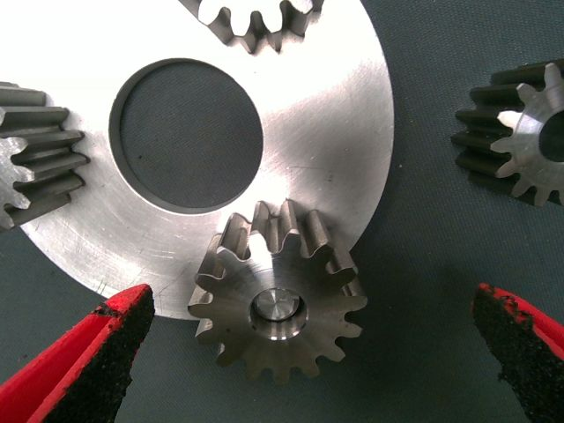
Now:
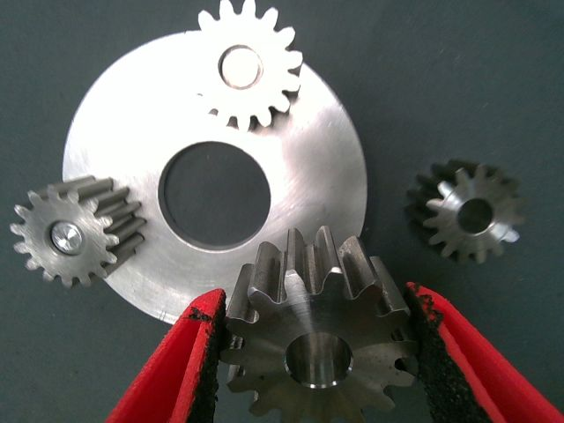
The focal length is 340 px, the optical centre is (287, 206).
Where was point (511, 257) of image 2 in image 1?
out of view
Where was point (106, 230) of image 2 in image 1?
[15, 159]
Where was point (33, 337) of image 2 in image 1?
out of view
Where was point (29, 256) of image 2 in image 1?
out of view
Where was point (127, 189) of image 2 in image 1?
[65, 112]
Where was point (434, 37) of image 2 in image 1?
out of view
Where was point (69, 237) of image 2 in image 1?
out of view
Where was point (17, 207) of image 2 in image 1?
out of view
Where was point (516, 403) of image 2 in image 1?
on the gripper
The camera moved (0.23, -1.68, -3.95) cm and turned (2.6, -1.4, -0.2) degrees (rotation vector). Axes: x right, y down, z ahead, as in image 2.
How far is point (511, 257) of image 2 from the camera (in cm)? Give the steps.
Same point in image 1: out of view, so can't triangulate
Estimated depth: about 16.6 cm
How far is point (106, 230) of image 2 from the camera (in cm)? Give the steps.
Same point in image 1: (15, 159)
Lens distortion: small
Corrected for the turn = (15, 159) rotated by (-2.6, 1.4, 0.2) degrees = (30, 174)
Parallax in x = 30 - 106 = -76 px
Pixels from centre = 30 - 287 = -257 px
Depth = (focal length * move right - pixels from centre * move ahead) / parallax = (340 * 0.23 - (-257) * (-3.95)) / (-76) = (78.2 - 1015.15) / (-76) = -936.95 / (-76) = 12.3 cm
